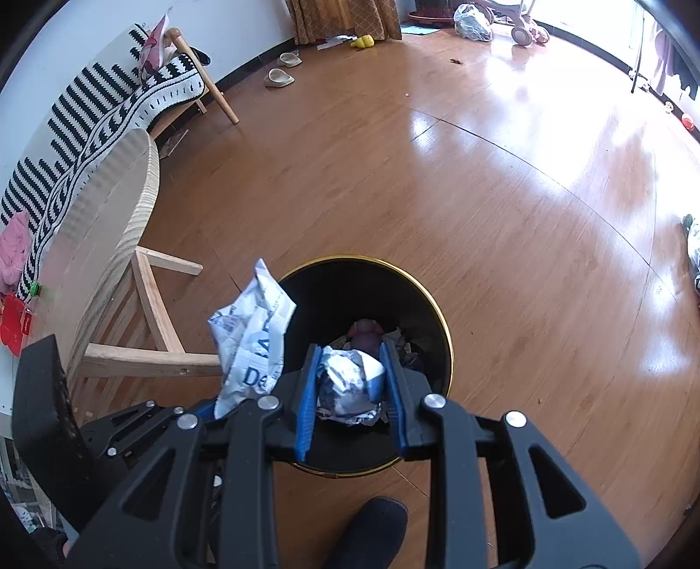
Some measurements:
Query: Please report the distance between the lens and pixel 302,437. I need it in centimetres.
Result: around 6.8 centimetres
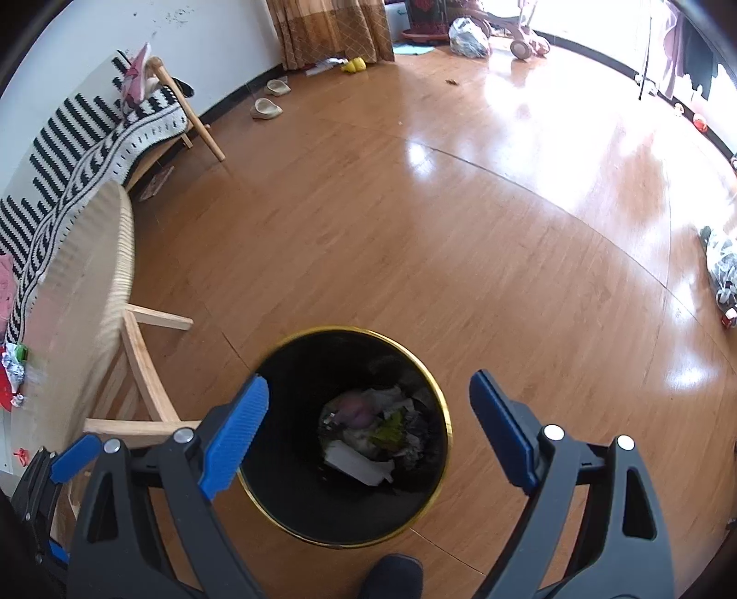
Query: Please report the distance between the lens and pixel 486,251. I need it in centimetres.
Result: around 59.3 centimetres
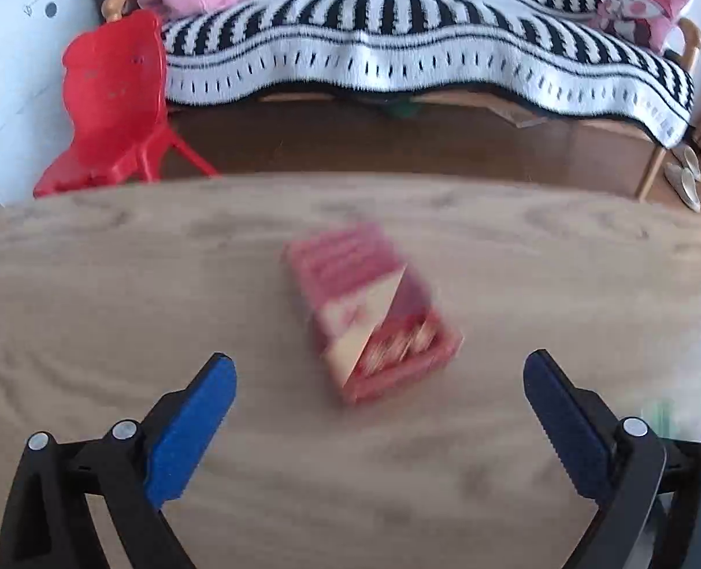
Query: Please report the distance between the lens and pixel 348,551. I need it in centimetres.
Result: around 12.0 centimetres
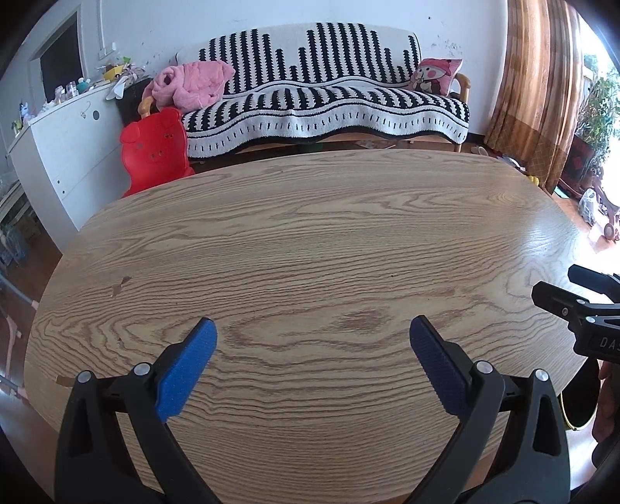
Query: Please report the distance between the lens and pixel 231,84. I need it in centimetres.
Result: around 111.3 centimetres
